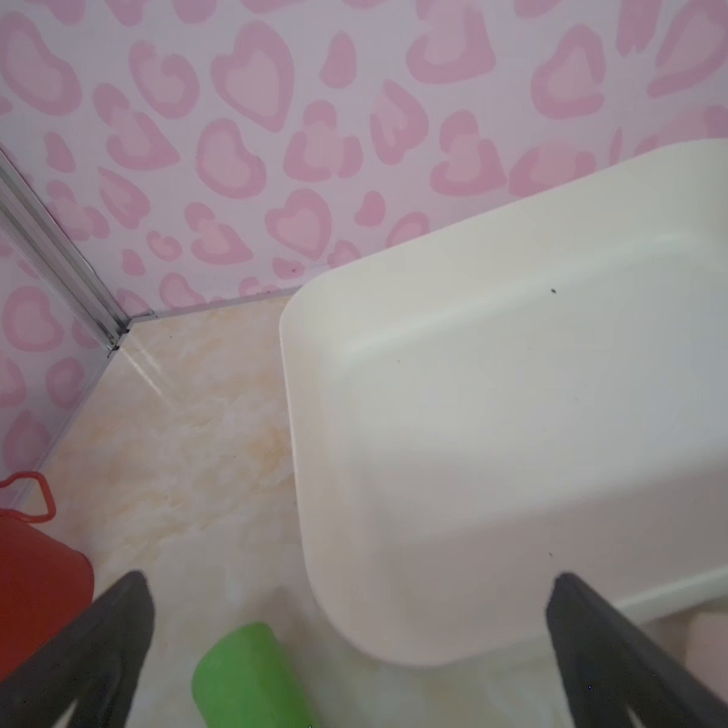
Aiming the tool tip at the light green roll at (x=246, y=688) without moving forward requires 1.8 inches left and 4.7 inches down.
Along where the gripper points, the separation between its tips and the light green roll at (x=246, y=688) is 1.6 inches.
